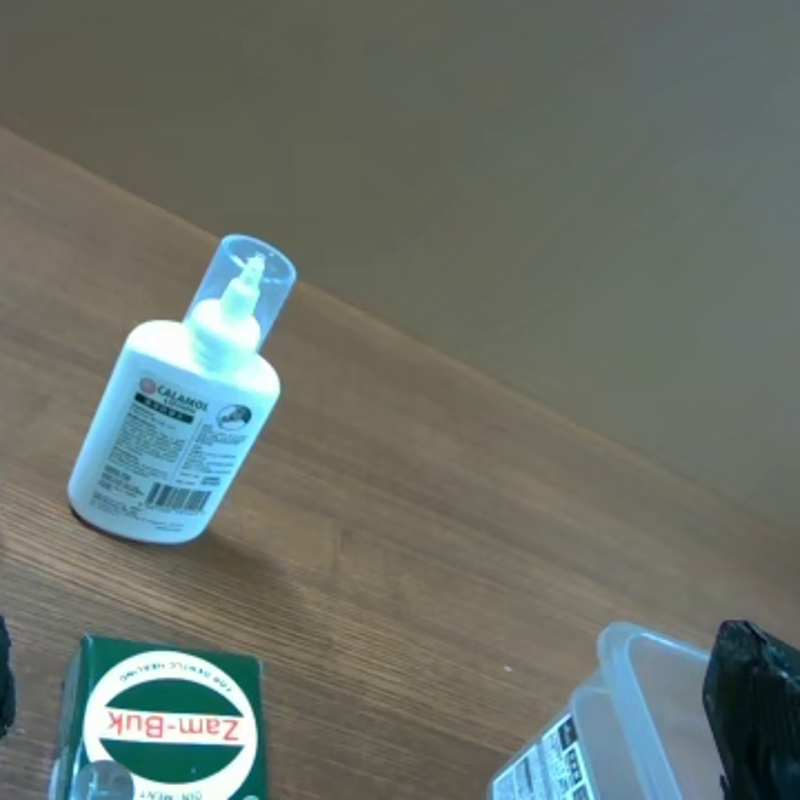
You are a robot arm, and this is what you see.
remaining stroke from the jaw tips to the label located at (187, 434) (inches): 6.9
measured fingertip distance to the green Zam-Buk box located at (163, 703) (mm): 168
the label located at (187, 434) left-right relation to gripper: left
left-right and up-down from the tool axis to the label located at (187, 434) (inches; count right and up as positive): (-2.7, -2.5)
